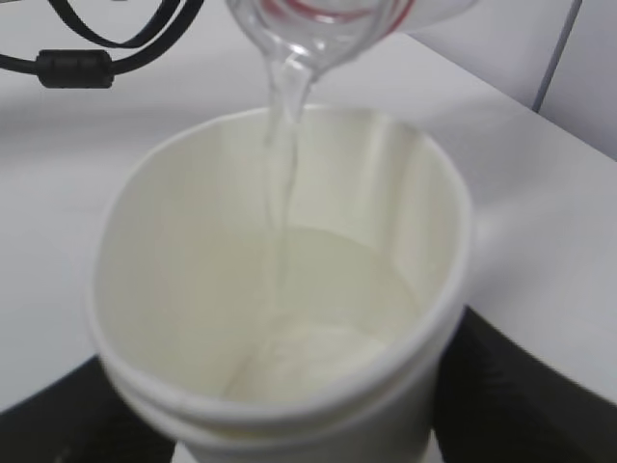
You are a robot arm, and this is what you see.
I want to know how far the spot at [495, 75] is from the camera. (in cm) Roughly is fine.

Depth: 42 centimetres.

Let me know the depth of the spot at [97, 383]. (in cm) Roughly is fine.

Maybe 8 centimetres.

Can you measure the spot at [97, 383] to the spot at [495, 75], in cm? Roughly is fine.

About 42 centimetres, straight-line.

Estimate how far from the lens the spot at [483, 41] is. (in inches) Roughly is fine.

Depth: 17 inches.

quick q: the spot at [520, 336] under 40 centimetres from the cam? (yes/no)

Yes

